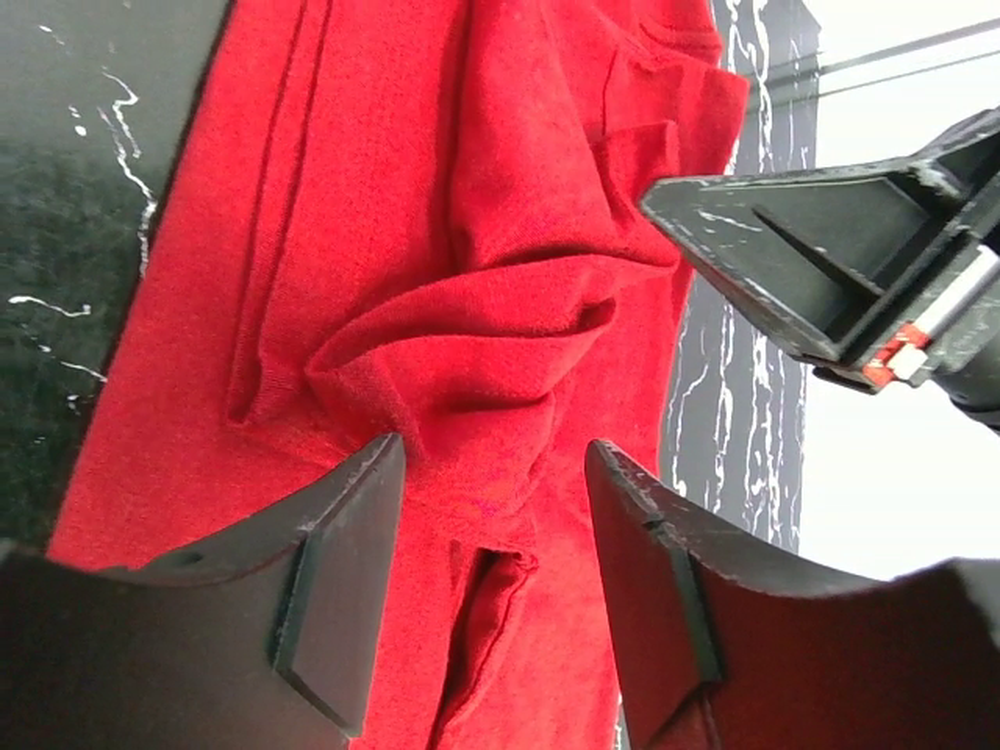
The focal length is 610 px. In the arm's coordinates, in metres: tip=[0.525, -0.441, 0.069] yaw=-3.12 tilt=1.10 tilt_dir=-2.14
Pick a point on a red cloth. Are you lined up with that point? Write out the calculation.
Red cloth: at (403, 242)
Where the gripper would land if lowered vertically: (418, 447)
Gap right in the picture: about 0.005 m (measured parallel to the ground, though from here the point appears left of the landing spot)
Gap up in the picture: about 0.059 m
Picture right, in the arm's axes = (cos(yaw), sin(yaw)) = (cos(-3.12), sin(-3.12)) = (-1.000, -0.022)
Picture up, in the arm's axes = (-sin(yaw), cos(yaw)) = (0.022, -1.000)
Move = gap right * picture right + gap up * picture up = 0.005 * (-1.000, -0.022) + 0.059 * (0.022, -1.000) = (-0.004, -0.059) m
Target = tip + move = (0.525, -0.441) + (-0.004, -0.059) = (0.521, -0.500) m
Distance to move = sqrt((-0.004)^2 + (-0.059)^2) = 0.059 m
Lined up (within 0.02 m)? 0.059 >= 0.02, so no
